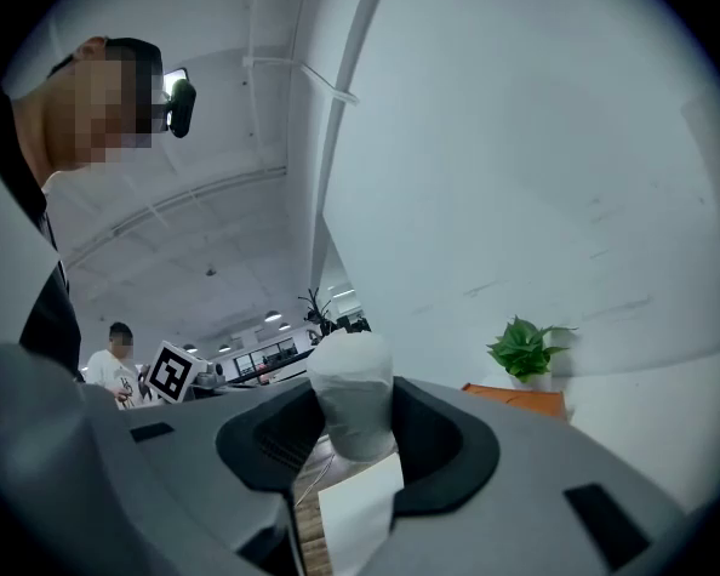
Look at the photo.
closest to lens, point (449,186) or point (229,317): Point (449,186)
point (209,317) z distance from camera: 4.76 m
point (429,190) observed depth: 0.53 m
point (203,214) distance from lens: 2.23 m
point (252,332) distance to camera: 5.12 m
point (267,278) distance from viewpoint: 4.76 m
